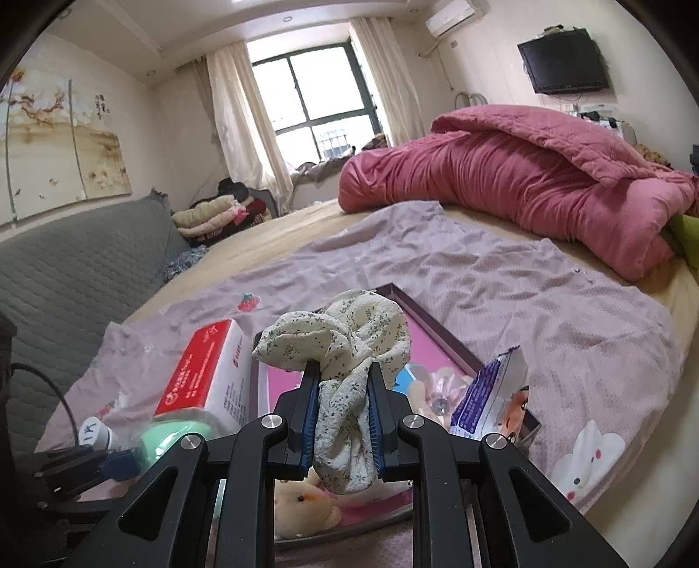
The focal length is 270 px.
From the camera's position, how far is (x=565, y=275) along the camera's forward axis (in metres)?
0.298

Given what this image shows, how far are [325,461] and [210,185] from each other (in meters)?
3.052

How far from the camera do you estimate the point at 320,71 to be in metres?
2.744

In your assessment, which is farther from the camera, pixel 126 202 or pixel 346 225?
pixel 126 202

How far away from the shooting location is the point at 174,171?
225.7 centimetres

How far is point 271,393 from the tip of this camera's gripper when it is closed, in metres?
0.216

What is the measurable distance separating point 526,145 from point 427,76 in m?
3.128

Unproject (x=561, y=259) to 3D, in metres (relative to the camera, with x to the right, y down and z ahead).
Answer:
(0.354, -0.066, 0.333)

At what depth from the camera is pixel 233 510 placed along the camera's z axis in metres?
0.043

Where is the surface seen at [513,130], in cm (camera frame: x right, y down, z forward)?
(37.8, -37.8, 42.6)

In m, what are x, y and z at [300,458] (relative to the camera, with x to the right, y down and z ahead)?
(-0.013, 0.046, 0.067)

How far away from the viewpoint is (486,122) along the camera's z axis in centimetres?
50.9

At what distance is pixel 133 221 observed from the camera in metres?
1.158

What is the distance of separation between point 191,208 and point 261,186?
2.721 ft

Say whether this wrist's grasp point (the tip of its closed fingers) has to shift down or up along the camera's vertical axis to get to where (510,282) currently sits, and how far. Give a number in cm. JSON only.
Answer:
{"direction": "up", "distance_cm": 6.2}

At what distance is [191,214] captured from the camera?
172.8 cm

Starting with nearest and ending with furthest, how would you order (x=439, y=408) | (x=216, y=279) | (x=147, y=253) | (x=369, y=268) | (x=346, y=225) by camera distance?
1. (x=439, y=408)
2. (x=369, y=268)
3. (x=216, y=279)
4. (x=346, y=225)
5. (x=147, y=253)

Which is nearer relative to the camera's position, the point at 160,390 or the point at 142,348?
the point at 160,390

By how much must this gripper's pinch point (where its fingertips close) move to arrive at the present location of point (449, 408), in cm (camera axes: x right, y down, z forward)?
(8.2, 5.1, 6.3)

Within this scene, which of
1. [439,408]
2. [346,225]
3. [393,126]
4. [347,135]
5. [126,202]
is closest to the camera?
[439,408]

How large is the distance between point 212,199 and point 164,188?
1.687ft

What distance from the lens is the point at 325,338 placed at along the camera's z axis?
10.5 cm

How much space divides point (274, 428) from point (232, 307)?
568 mm

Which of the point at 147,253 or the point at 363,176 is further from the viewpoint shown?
the point at 147,253

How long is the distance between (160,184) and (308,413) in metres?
2.720

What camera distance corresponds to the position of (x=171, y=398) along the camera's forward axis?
215 millimetres

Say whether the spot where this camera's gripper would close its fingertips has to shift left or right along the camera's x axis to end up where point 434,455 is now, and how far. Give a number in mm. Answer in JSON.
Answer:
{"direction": "right", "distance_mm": 23}
